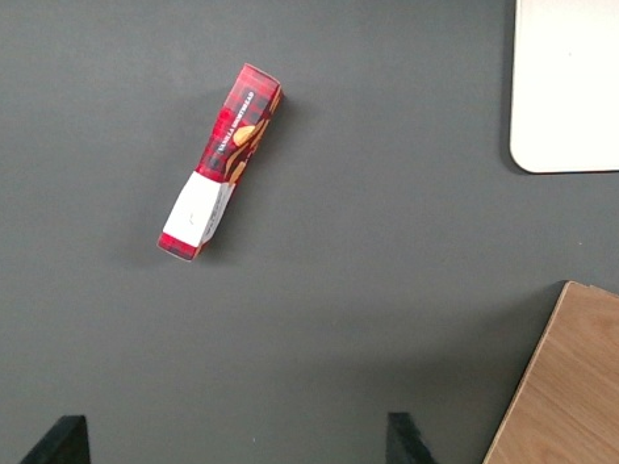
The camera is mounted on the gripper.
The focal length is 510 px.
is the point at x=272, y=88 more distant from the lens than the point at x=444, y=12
No.
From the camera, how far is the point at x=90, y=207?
618 millimeters.
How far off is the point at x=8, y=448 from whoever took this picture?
656 millimeters.
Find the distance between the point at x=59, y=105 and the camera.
600 millimeters.
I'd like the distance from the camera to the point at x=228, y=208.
627 millimeters.
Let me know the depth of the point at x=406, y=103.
621 millimeters.
